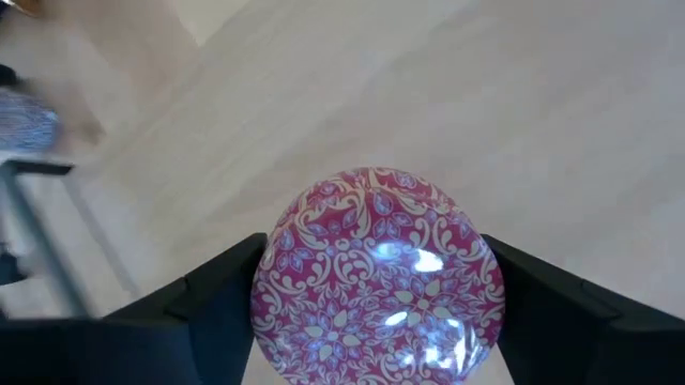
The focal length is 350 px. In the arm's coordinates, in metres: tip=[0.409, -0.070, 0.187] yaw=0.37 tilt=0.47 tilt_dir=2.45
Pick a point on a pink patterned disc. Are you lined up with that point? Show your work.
Pink patterned disc: pixel (379, 285)
Where the gripper would land: (375, 250)
Error right in the picture: about 0.006 m
Error up in the picture: about -0.004 m
Picture right, in the arm's axes = (cos(yaw), sin(yaw)) = (cos(0.37), sin(0.37)) = (0.932, 0.362)
Picture up, in the arm's axes = (-sin(yaw), cos(yaw)) = (-0.362, 0.932)
Move = error right * picture right + error up * picture up = 0.006 * (0.932, 0.362) + (-0.004) * (-0.362, 0.932) = (0.007, -0.002) m
Target = tip + move = (0.409, -0.070) + (0.007, -0.002) = (0.416, -0.072) m
Length of the move = sqrt(0.007^2 + (-0.002)^2) = 0.007 m
Lined up (within 0.02 m)? 0.007 < 0.02, so yes
